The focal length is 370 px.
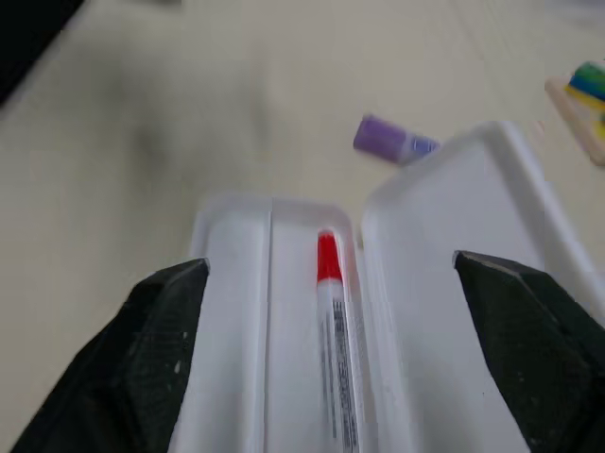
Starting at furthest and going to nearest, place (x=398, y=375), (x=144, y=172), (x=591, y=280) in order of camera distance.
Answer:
(x=144, y=172)
(x=398, y=375)
(x=591, y=280)

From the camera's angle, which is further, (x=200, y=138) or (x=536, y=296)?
(x=200, y=138)

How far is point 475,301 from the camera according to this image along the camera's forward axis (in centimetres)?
9.4

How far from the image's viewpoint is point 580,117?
36.5 cm

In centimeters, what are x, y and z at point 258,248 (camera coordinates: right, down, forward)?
(-2.1, 1.2, 20.3)

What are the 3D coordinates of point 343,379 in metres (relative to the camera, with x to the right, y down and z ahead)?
(0.020, 0.068, 0.164)

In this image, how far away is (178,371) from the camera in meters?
0.08

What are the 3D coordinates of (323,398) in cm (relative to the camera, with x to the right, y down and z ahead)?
(1.2, 7.6, 16.3)

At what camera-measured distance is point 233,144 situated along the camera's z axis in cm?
25.2

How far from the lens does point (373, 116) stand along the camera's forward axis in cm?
30.5

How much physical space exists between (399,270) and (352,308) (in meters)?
0.03

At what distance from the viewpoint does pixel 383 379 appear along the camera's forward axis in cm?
16.3

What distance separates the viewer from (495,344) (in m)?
0.08

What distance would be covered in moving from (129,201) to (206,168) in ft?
0.17

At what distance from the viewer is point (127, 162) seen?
22.2 centimetres

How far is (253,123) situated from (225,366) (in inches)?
6.78

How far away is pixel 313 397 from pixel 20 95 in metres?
0.25

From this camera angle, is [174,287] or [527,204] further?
[527,204]

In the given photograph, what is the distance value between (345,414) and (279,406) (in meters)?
0.03

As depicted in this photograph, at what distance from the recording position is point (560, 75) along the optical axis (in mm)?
431

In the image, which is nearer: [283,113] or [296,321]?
[296,321]

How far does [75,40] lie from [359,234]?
25.9 centimetres

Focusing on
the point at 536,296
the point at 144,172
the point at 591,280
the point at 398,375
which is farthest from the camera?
the point at 144,172
